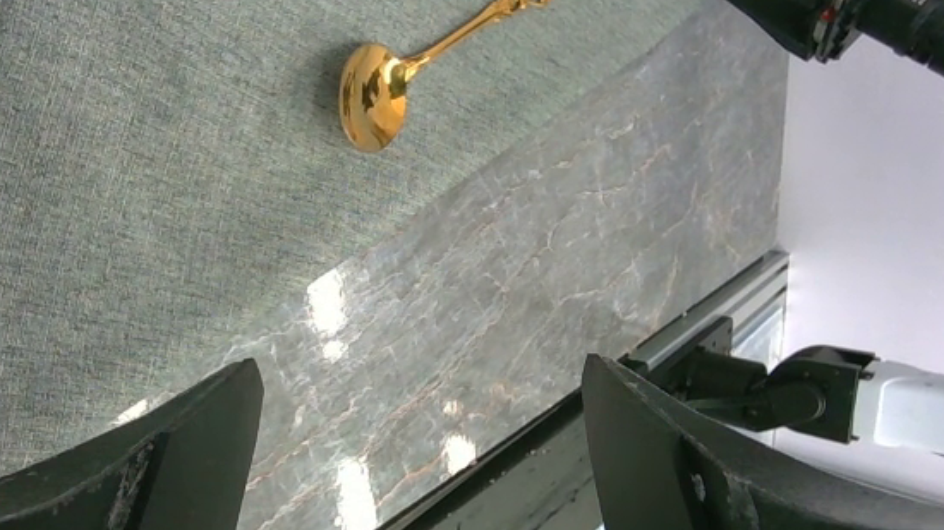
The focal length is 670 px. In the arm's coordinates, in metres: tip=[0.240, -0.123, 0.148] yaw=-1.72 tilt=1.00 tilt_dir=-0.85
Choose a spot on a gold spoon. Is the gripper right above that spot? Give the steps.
Gold spoon: at (376, 76)
Spot straight below the gripper: (150, 296)
Error right in the image ≈ 0.093 m
Error up in the image ≈ 0.085 m
Image right, in the arm's axes = (cos(yaw), sin(yaw)) = (cos(-1.72), sin(-1.72)) = (-0.149, -0.989)
Image up, in the arm's axes = (-sin(yaw), cos(yaw)) = (0.989, -0.149)
Move = error right · image right + error up · image up = 0.093 · (-0.149, -0.989) + 0.085 · (0.989, -0.149) = (0.070, -0.105) m
Target = tip + move = (0.240, -0.123) + (0.070, -0.105) = (0.310, -0.228) m
Distance to move = √(0.070² + (-0.105)²) = 0.126 m
Lined up (within 0.02 m)? 0.126 ≥ 0.02, so no
